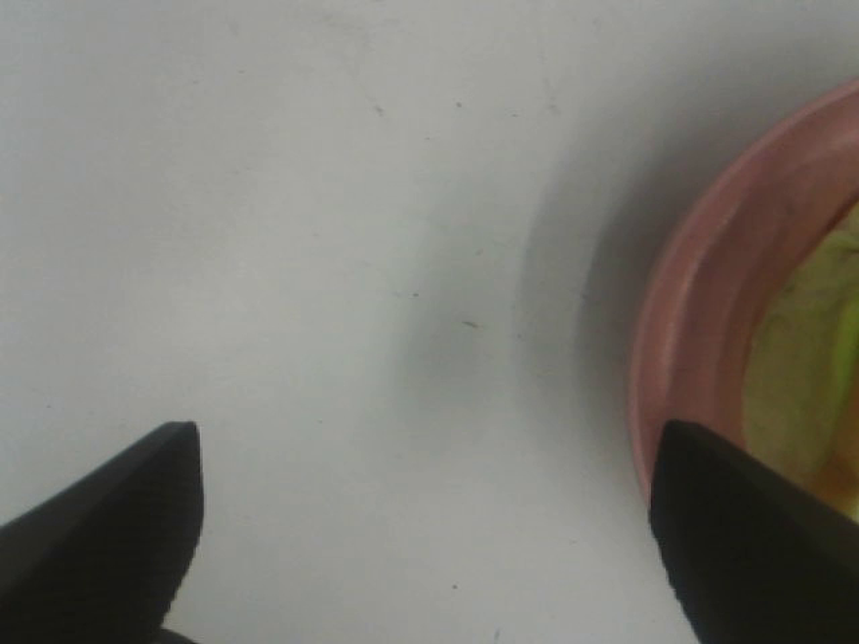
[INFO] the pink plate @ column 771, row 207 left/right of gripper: Right
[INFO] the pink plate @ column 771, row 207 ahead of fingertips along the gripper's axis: 4.7 in
